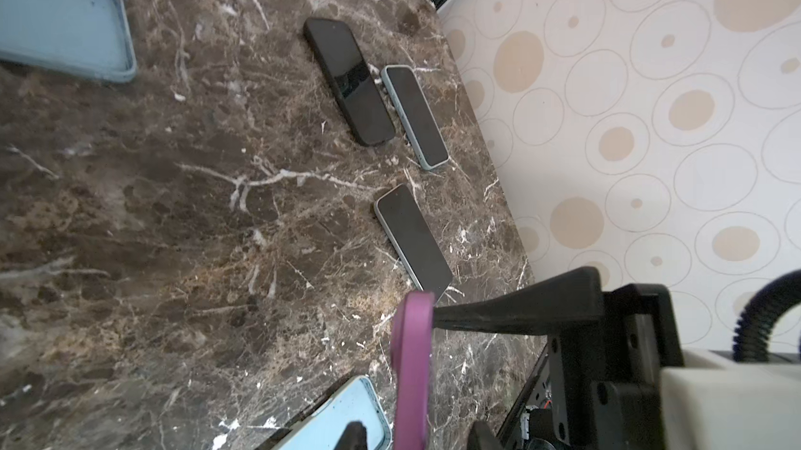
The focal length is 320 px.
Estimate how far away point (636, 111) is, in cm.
57.5
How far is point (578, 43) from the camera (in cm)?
59.5
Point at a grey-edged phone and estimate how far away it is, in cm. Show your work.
Location: (399, 215)
Edges: (387, 192), (441, 294)
Size in pixels = √((441 − 387)² + (294 − 192)²) = 115 px
True size ≈ 14.4 cm
Distance from the camera = focal length × true size / size in pixels = 320 × 14.4 / 115 = 40.1 cm
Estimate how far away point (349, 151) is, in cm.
38.5
